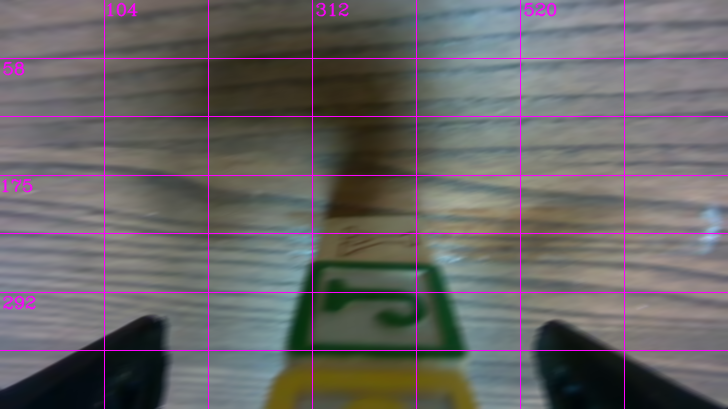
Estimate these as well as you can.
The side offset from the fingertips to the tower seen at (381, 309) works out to 4 mm right.
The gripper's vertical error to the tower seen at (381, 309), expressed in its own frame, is 24 mm up.
